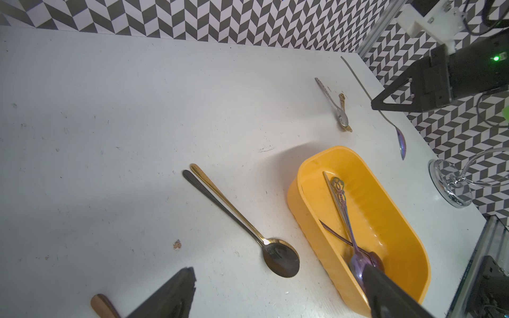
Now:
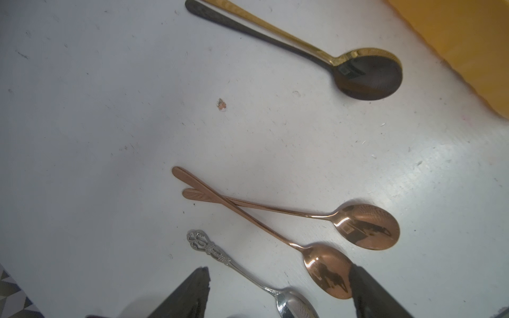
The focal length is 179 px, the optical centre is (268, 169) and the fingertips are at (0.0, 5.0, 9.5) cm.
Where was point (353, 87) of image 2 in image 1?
[273, 265]
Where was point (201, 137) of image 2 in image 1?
[145, 268]
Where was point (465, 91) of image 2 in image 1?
[330, 282]
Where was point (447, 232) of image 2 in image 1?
out of view
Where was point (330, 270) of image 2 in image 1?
out of view
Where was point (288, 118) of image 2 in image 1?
[226, 271]
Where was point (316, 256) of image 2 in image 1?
out of view
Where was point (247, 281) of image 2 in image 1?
out of view
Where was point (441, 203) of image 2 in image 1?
out of view
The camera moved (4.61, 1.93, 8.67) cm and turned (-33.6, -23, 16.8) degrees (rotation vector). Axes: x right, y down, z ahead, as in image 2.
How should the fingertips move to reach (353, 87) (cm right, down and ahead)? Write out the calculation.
Same point in image 1: (273, 265)
Lens distortion: small, but non-square pixels can throw off triangulation
Estimated depth ~ 16.1 cm
Right of the camera ~ 7.6 cm
Down from the camera ~ -7.0 cm
From the fingertips = (right, down, depth) - fingertips = (7.6, -7.0, 16.1) - (0.0, 5.0, 9.5) = (7.6, -12.0, 6.6) cm
Would closing now pinch that exact spot? no
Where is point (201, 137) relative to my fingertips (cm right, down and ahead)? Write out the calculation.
Same point in image 1: (145, 268)
Lens distortion: small, but non-square pixels can throw off triangulation
Estimated depth ~ 19.2 cm
Right of the camera = (x - centre x) * depth / focal length = (201 - 268) * 19.2 / 179 = -7.2 cm
Down from the camera = (y - centre y) * depth / focal length = (137 - 169) * 19.2 / 179 = -3.4 cm
From the fingertips = (right, down, depth) - fingertips = (-7.2, -3.4, 19.2) - (0.0, 5.0, 9.5) = (-7.2, -8.4, 9.7) cm
Would closing now pinch that exact spot? no
